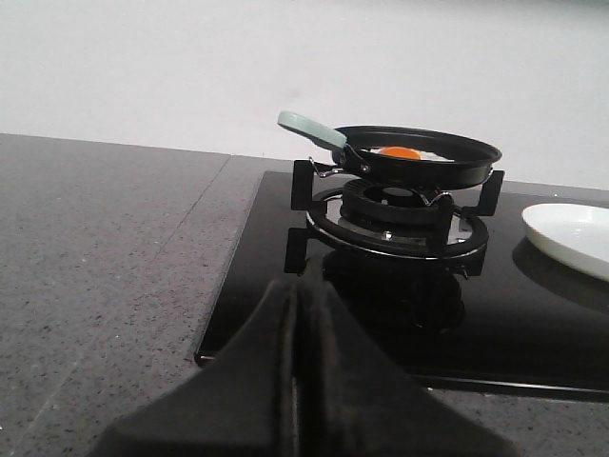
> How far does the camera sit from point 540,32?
About 0.660 metres.
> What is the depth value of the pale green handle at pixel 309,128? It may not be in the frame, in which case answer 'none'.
Maybe 0.346 metres.
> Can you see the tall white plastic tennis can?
No
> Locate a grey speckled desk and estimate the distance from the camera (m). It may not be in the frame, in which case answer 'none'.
105,285, 0.322 metres
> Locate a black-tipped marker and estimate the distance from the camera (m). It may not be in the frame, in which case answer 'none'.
none
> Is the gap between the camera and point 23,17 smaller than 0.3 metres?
No
